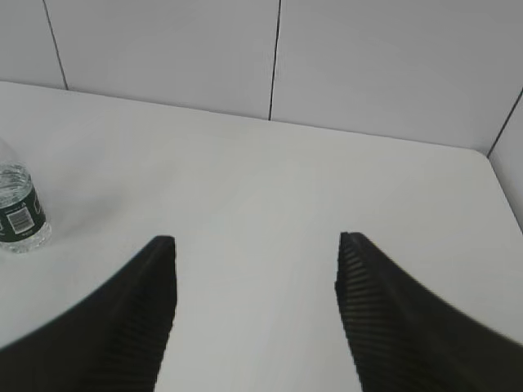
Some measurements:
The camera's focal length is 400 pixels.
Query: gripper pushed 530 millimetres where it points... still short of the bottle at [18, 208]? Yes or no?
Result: No.
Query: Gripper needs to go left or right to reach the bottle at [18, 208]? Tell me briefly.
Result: Should be left.
